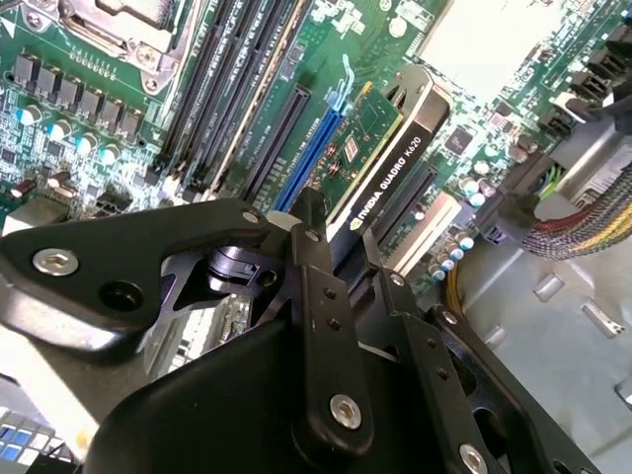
i need the depth for the point at x=88, y=130
That's 0.206 meters.

Distance from camera to the point at x=278, y=67: does it exceed 0.4 meters? Return a boolean.
False

Can you tell how far the point at x=269, y=215 is from the camera?
Looks like 0.126 meters.

Is it the point at x=584, y=276 or the point at x=500, y=257 that's closer to the camera?
That's the point at x=584, y=276.

